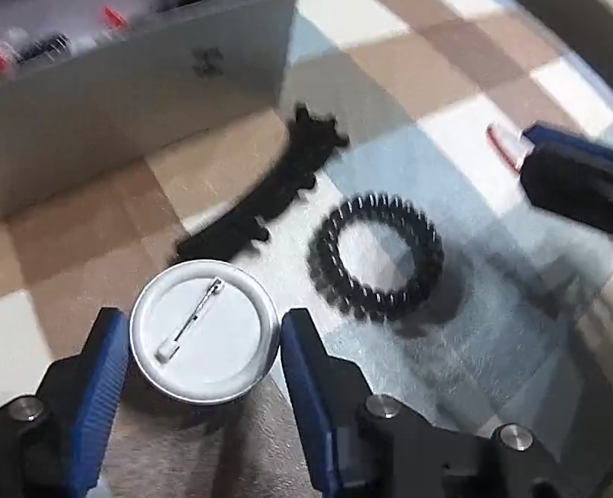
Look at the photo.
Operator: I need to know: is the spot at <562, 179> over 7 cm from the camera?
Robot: Yes.
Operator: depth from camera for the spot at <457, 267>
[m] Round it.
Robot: About 0.18 m from the camera.
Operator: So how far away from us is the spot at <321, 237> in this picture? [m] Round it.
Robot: Somewhere near 0.17 m.
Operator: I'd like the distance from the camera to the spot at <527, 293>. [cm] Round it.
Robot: Close to 18 cm.
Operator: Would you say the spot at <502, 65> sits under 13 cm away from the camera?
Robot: No.
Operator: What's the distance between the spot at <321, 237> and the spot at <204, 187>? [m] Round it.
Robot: Just about 0.05 m.
